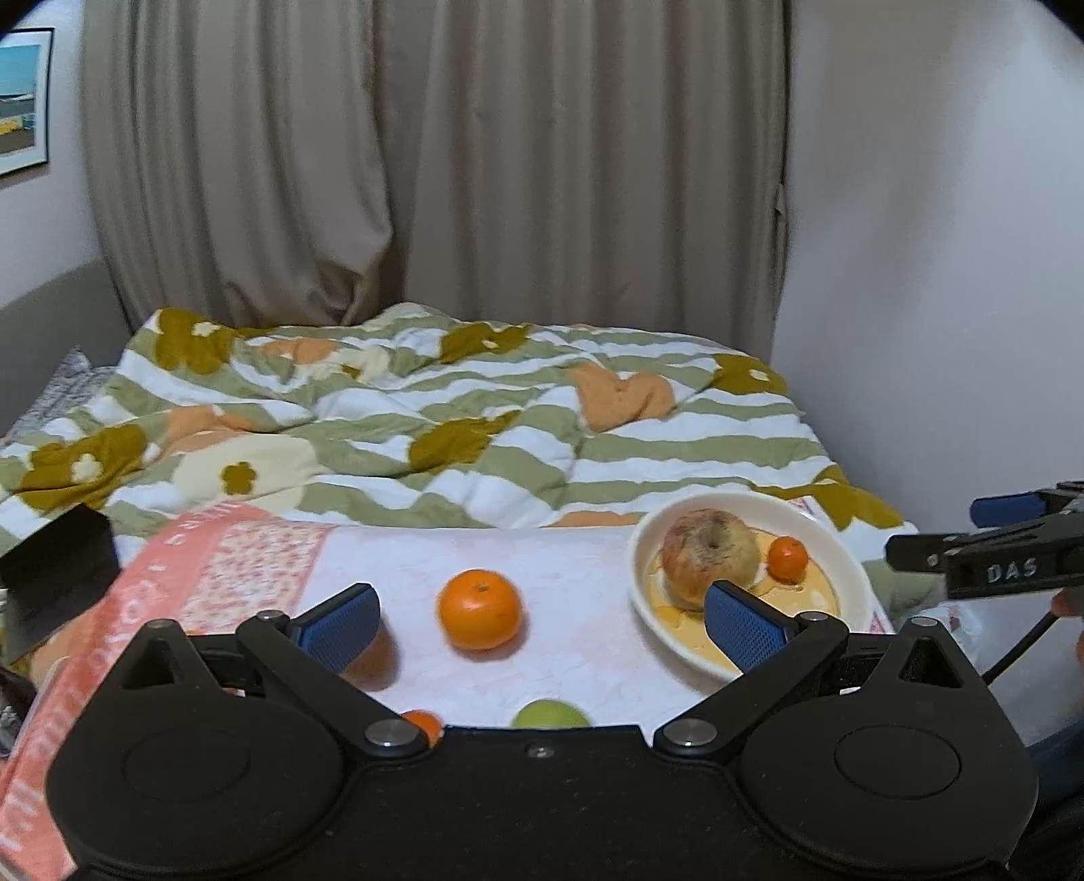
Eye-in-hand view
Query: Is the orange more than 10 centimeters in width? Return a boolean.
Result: False
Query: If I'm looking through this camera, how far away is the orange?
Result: The orange appears at a camera distance of 32.1 centimeters.
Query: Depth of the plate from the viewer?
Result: Looking through the camera, the plate is about 38.4 centimeters away.
